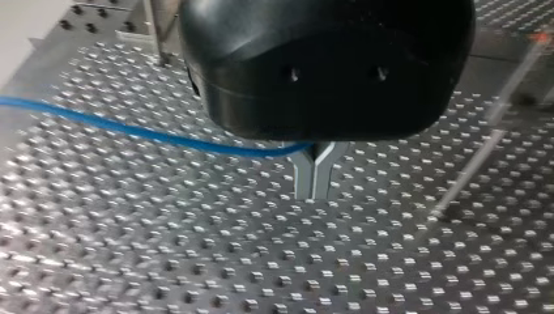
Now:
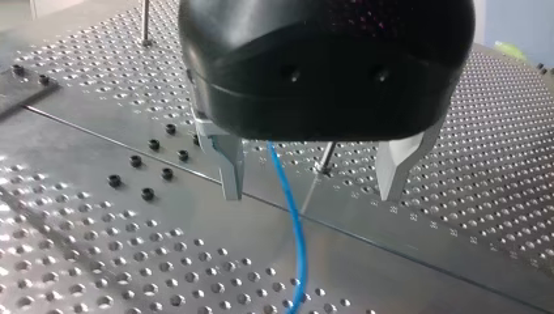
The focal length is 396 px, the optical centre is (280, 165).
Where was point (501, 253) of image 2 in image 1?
out of view
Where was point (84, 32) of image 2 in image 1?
out of view
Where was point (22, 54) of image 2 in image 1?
out of view
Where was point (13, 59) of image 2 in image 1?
out of view
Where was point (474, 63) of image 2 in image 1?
out of view
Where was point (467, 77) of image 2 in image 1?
out of view
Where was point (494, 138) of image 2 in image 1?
out of view
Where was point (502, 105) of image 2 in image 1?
out of view
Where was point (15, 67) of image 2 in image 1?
out of view
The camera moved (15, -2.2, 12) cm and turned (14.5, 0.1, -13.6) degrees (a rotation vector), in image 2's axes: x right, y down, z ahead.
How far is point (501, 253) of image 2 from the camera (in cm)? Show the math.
Same point in image 1: out of view, so can't triangulate
Depth ≈ 37.8 cm
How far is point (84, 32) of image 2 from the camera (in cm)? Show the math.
Same point in image 1: out of view, so can't triangulate
Depth ≈ 51.9 cm
